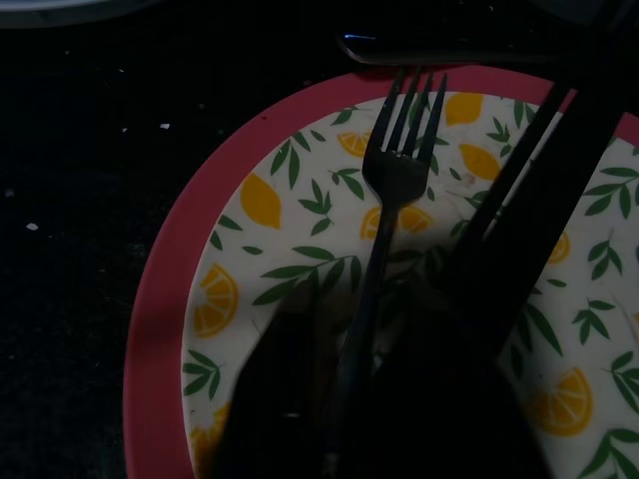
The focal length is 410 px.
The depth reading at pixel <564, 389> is 12 cm.
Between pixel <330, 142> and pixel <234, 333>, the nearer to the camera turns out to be pixel <234, 333>.
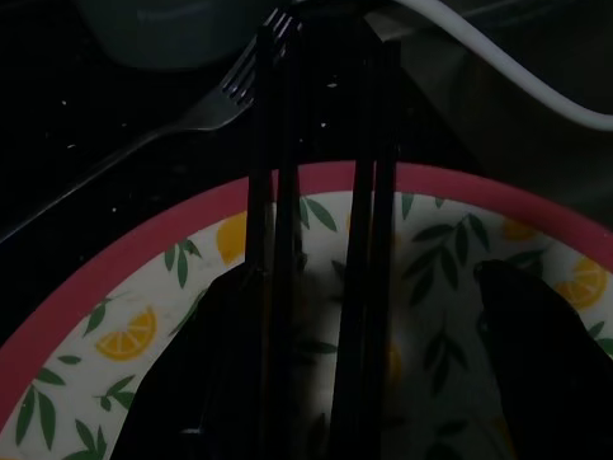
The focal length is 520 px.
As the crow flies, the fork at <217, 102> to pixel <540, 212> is 14 cm.
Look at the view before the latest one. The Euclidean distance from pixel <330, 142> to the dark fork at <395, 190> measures 3 cm.
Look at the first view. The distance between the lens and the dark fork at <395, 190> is 14 cm.
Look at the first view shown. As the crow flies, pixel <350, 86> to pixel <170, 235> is 9 cm.
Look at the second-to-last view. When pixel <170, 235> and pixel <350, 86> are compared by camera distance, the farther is pixel <350, 86>.
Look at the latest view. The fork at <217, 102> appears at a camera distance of 22 cm.
